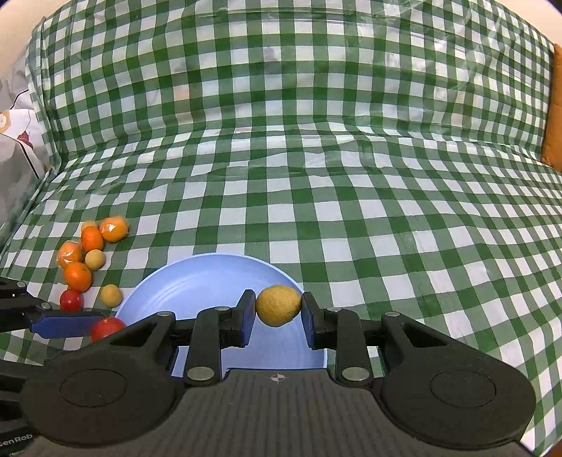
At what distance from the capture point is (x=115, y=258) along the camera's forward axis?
297 mm

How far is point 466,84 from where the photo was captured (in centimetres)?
41.5

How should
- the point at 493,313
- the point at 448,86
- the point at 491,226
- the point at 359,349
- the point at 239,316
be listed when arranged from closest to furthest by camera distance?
the point at 359,349, the point at 239,316, the point at 493,313, the point at 491,226, the point at 448,86

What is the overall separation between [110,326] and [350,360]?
0.496ft

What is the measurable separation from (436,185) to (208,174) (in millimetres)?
372

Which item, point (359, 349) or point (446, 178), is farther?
point (446, 178)

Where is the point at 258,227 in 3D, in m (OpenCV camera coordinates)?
(-0.025, -0.009, 0.319)

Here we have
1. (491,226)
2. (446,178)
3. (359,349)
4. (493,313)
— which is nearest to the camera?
(359,349)

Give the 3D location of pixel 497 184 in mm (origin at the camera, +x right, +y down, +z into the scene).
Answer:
(445, -104, 390)

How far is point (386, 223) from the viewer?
321 mm

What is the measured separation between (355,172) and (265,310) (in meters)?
0.32

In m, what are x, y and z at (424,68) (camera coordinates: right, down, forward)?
(0.307, -0.353, 0.410)

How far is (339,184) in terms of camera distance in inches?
14.54

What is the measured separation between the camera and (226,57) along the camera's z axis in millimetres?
409

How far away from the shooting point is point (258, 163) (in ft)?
1.32

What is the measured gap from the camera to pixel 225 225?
0.32 meters

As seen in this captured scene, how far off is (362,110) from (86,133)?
0.62 metres

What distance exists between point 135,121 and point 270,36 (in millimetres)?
326

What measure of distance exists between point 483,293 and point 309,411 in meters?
0.31

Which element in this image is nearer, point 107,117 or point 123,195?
point 123,195

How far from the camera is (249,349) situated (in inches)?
8.63

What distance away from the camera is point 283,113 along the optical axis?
0.49 metres
